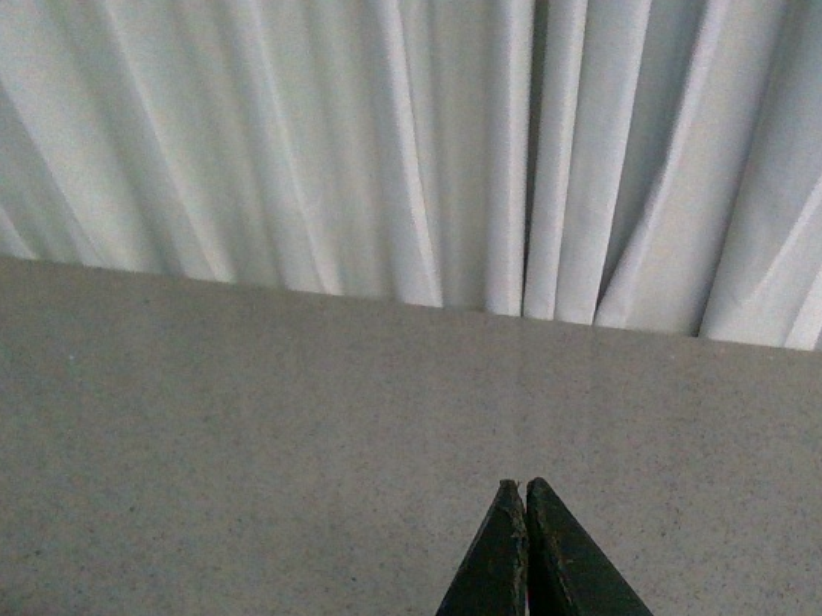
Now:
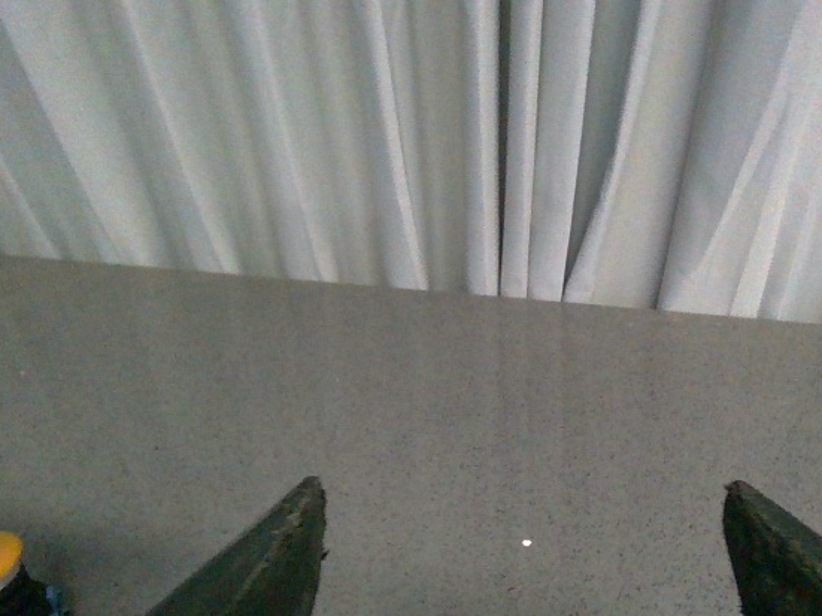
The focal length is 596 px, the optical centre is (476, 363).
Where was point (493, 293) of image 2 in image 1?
[515, 312]
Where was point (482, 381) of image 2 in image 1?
[507, 426]
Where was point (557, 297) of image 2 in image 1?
[588, 319]
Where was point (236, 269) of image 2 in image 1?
[229, 276]
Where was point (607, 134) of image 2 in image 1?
[657, 143]
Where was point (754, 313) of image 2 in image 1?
[811, 345]
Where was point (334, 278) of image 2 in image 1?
[338, 289]
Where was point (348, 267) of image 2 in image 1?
[353, 278]
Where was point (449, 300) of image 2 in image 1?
[467, 321]
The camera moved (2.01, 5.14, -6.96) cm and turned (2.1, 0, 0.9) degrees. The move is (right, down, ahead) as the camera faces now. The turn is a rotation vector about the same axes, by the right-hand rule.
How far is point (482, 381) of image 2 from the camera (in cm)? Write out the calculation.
Same point in image 1: (507, 426)
Lens distortion: small
With the camera's turn undone = (507, 426) rotated by (-2.1, 0, -0.9) degrees = (508, 448)
Parallax in y = 448 - 381 = 67 px
Pixels from centre = 448 - 363 = 85 px
Depth = (focal length * move down - pixels from centre * move ahead) / parallax = (596 * 5.14 - 85 * (-6.96)) / 67 = (3063.44 - (-591.6)) / 67 = 3655.04 / 67 = 54.6 cm
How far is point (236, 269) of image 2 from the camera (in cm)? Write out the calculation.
Same point in image 1: (229, 276)
Lens distortion: small
With the camera's turn undone = (229, 276) rotated by (-2.1, 0, -0.9) degrees = (229, 302)
Parallax in y = 302 - 269 = 33 px
Pixels from centre = 302 - 363 = -61 px
Depth = (focal length * move down - pixels from centre * move ahead) / parallax = (596 * 5.14 - (-61) * (-6.96)) / 33 = (3063.44 - 424.56) / 33 = 2638.88 / 33 = 80.0 cm
